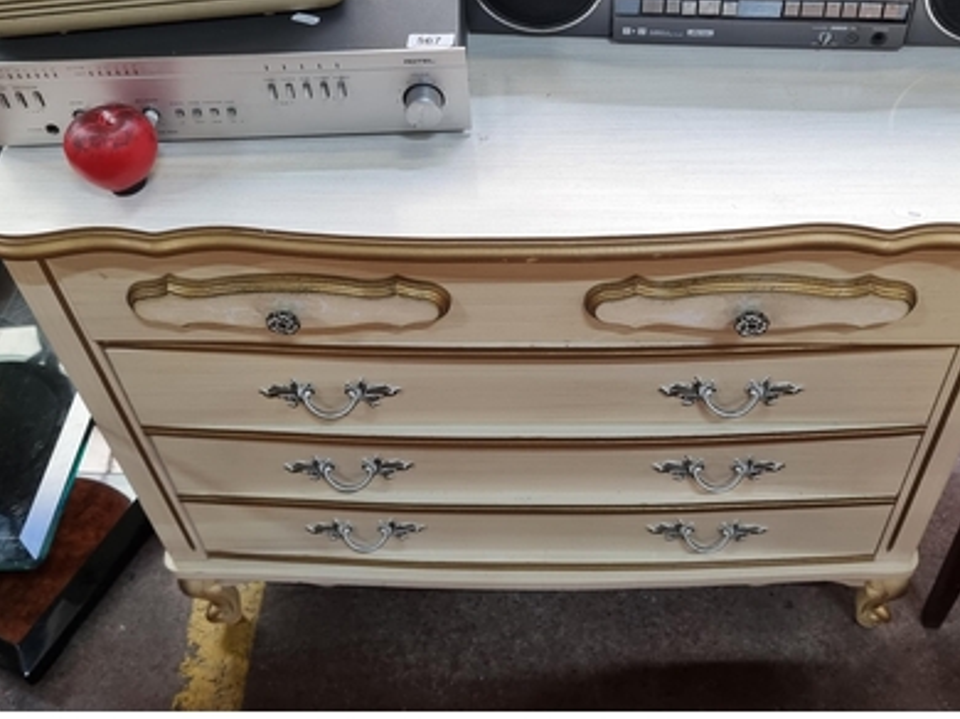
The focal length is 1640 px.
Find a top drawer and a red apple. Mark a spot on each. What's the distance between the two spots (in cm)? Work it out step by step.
Top drawer: pixel (535, 304), depth ≈ 139.6 cm
Red apple: pixel (112, 146), depth ≈ 130.4 cm
Difference across the image ≈ 36.3 cm
Depth difference = 139.6 - 130.4 = 9.2 cm
Distance = sqrt(difference across the image^2 + depth difference^2) = sqrt(36.3^2 + 9.2^2) = 37.4 cm
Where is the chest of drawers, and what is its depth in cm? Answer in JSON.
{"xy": [562, 321], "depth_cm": 141.4}
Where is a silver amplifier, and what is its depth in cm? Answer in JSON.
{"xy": [259, 55], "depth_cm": 133.8}
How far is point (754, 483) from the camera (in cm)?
160.2
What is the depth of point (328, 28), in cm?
136.7
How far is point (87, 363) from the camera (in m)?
1.476
